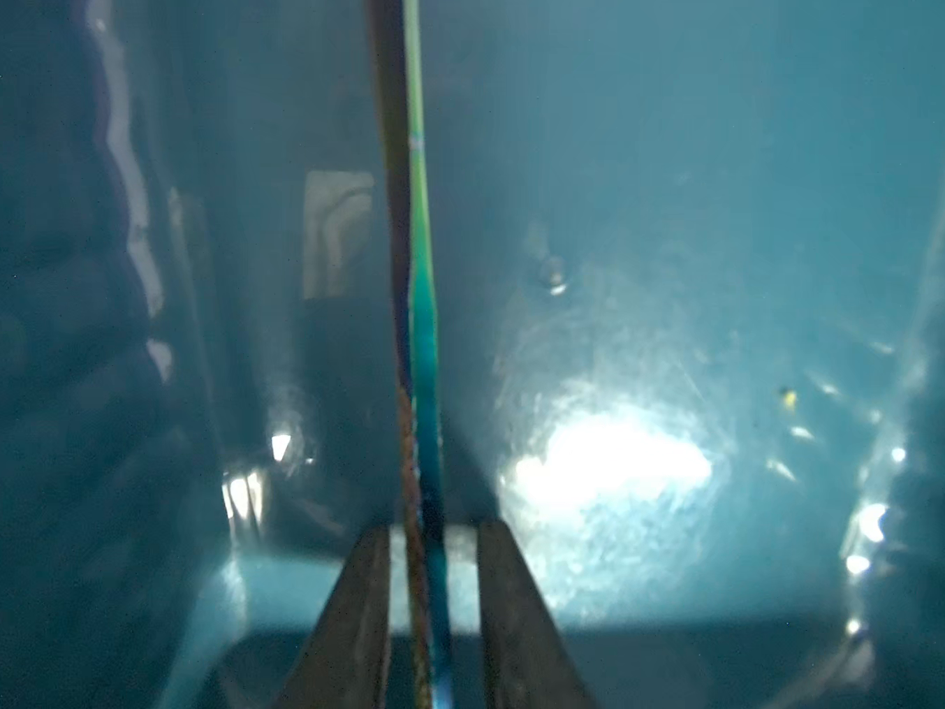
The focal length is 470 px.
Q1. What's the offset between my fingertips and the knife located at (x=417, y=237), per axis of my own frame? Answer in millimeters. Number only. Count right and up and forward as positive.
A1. 0, 59, 12

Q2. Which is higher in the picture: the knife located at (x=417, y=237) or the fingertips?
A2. the knife located at (x=417, y=237)

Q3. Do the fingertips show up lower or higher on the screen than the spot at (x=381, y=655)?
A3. higher

